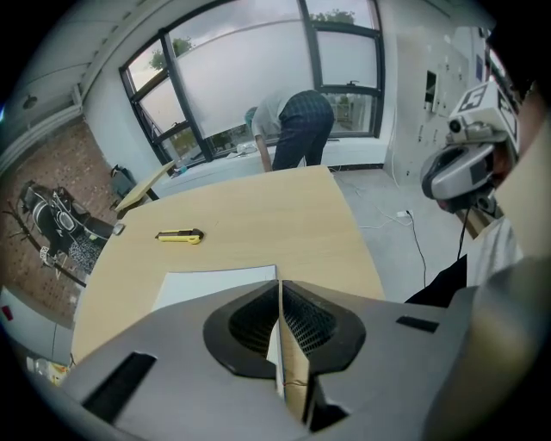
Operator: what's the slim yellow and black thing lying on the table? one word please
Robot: cutter
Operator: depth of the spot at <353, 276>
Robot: Roughly 15 cm.
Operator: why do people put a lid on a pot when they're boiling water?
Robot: so it heats up faster
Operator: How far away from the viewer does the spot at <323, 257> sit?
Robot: Roughly 18 cm.
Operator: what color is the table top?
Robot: light wood tan
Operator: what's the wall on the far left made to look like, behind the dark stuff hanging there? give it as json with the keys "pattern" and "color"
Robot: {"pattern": "brick", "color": "reddish brown"}
